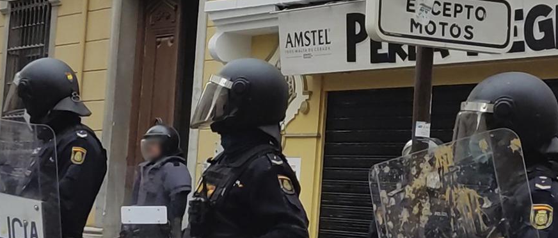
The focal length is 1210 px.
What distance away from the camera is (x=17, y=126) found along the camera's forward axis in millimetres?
5432

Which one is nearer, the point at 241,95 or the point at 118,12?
the point at 241,95

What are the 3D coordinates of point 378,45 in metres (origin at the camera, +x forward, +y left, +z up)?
(11.81, -0.95, 0.71)

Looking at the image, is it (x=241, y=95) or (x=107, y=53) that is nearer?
(x=241, y=95)

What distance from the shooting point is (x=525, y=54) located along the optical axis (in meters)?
10.4

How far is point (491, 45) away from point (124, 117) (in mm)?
11408

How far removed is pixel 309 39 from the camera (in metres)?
12.5

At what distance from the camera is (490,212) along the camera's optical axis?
353 cm

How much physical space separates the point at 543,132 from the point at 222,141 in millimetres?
1285

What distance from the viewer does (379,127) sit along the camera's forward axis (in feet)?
40.1

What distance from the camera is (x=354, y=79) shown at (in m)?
12.5

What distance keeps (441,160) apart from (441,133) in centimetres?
801

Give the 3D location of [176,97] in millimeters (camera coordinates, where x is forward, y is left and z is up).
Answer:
(15591, 1320, 272)

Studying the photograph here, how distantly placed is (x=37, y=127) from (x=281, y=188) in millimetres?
1383

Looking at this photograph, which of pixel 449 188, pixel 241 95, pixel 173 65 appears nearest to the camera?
pixel 449 188

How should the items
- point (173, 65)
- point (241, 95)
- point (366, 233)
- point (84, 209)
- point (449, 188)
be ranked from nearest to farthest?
point (449, 188) → point (241, 95) → point (84, 209) → point (366, 233) → point (173, 65)

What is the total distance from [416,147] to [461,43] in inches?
20.2

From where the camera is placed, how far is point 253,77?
15.4ft

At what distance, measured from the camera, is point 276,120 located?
15.8ft

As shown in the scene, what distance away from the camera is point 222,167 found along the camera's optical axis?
465 centimetres

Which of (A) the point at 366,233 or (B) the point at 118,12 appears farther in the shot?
(B) the point at 118,12

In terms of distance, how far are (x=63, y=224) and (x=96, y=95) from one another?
1073 centimetres

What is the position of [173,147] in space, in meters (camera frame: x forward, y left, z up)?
(10.39, 0.91, -0.25)
